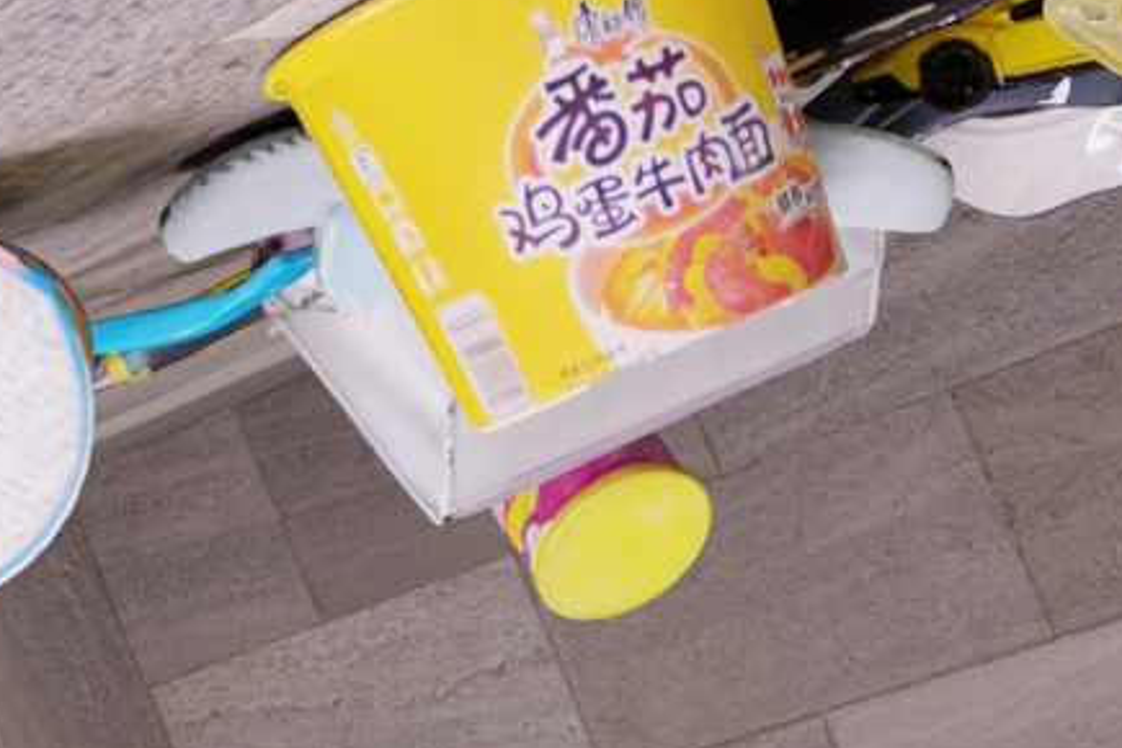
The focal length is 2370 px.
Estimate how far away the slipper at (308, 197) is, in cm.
73.8
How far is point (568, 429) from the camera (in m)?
0.820
